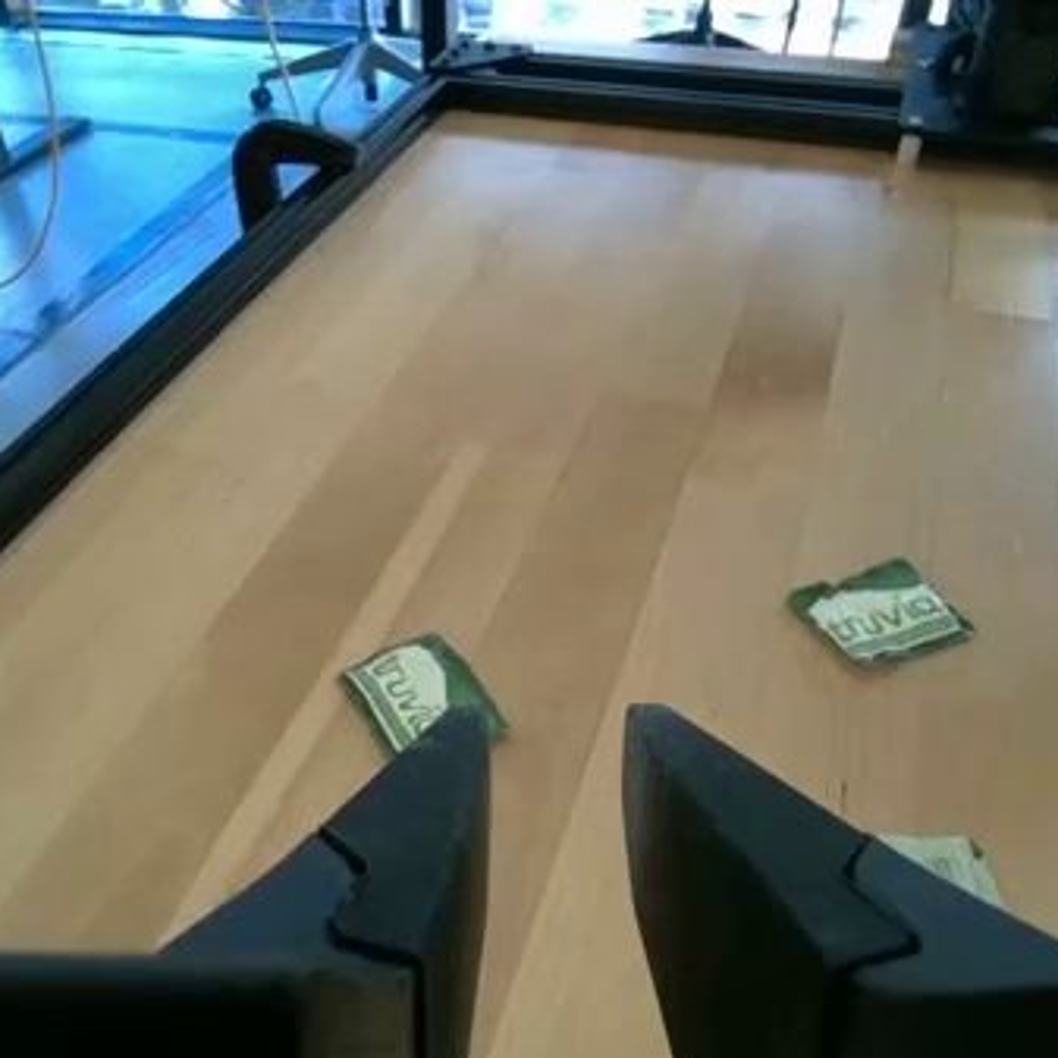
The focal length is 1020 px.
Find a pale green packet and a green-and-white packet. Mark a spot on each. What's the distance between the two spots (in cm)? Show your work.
Pale green packet: pixel (415, 679), depth ≈ 33.4 cm
Green-and-white packet: pixel (883, 616), depth ≈ 34.5 cm
Offset in the image plane ≈ 16.0 cm
Depth offset = 34.5 - 33.4 = 1.1 cm
Distance = sqrt(offset in the image plane^2 + depth offset^2) = sqrt(16.0^2 + 1.1^2) = 16.0 cm
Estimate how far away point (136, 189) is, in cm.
269.7
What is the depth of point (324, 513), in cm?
40.4
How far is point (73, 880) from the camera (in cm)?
28.5
